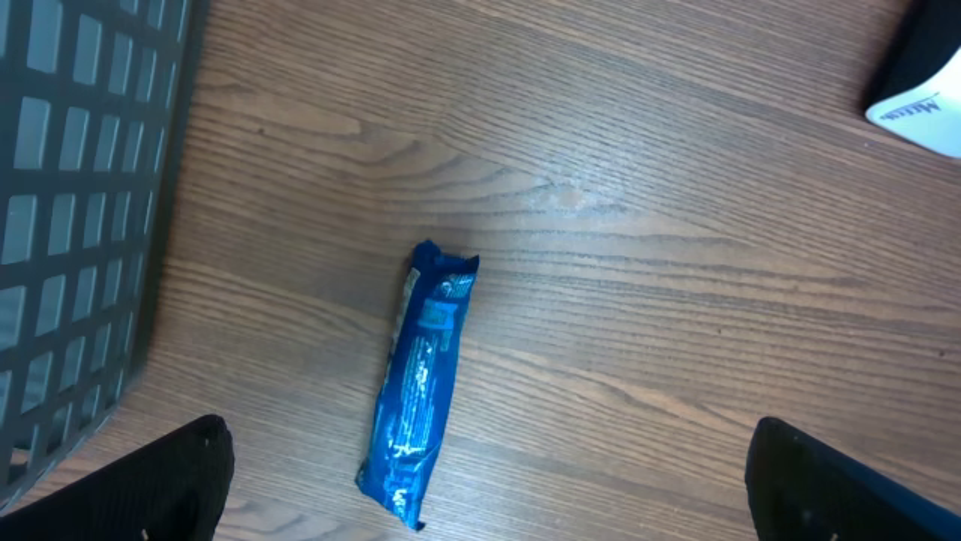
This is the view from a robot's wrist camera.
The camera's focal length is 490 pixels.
side-to-side offset of the blue packet from fingertips
Use centimeters. Tell me briefly.
Answer:
It comes to 4.2 cm left.
How far ahead of your fingertips is the blue packet, counting only the way the gripper faces, in centimeters? Tell me briefly.
Answer:
Roughly 17.1 cm.
